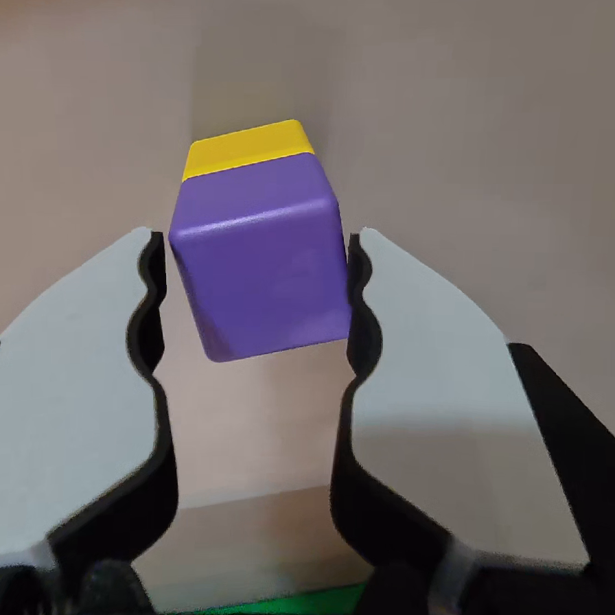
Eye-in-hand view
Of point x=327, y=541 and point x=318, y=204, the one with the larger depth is point x=327, y=541.
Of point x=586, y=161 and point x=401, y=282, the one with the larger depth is point x=586, y=161.
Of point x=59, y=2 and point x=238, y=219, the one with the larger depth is point x=59, y=2.
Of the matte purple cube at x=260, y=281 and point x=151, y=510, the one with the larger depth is the matte purple cube at x=260, y=281.
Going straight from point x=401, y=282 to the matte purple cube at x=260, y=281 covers four centimetres.
